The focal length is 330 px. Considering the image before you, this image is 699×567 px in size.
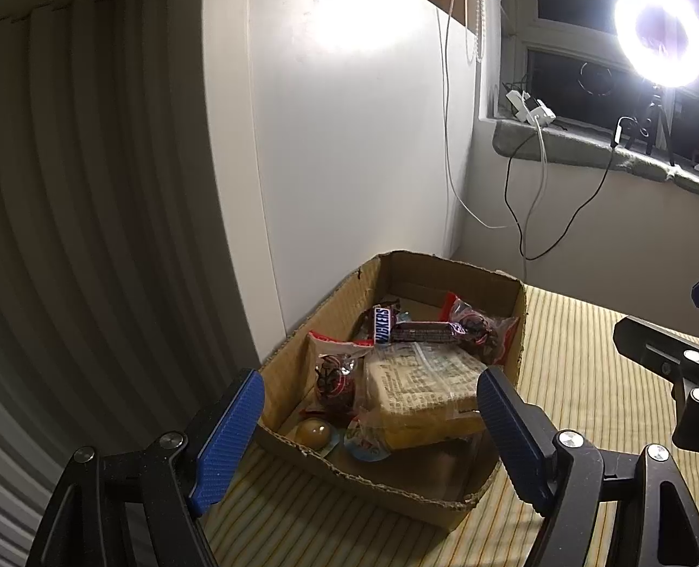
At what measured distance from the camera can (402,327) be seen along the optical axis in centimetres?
30.1

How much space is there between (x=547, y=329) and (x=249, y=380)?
0.359 meters

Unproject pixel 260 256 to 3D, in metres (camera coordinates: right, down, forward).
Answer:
(-0.060, -0.018, 0.220)

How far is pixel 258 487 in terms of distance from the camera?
207 mm

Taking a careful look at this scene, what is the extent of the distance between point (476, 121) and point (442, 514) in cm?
72.4

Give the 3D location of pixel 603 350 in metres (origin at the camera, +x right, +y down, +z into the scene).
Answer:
(0.291, 0.079, 0.296)

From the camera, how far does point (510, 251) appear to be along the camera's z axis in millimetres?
723

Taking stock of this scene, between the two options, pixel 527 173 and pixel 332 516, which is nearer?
pixel 332 516

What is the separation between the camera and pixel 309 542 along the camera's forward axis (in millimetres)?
172

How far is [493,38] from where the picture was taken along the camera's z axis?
0.622m

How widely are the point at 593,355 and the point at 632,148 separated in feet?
2.010

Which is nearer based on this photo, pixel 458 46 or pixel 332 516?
pixel 332 516

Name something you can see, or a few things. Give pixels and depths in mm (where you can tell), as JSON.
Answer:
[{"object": "dark bar", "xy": [425, 330], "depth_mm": 286}, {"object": "round brown candy", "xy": [313, 433], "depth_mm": 226}, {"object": "open cardboard box", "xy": [394, 487]}, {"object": "large clear-wrapped yellow pack", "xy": [425, 390]}]

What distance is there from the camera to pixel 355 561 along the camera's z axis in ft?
0.523

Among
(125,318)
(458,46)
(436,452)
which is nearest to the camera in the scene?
(436,452)

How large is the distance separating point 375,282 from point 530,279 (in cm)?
54.2

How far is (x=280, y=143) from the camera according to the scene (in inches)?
8.34

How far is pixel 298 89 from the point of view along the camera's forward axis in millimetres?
208
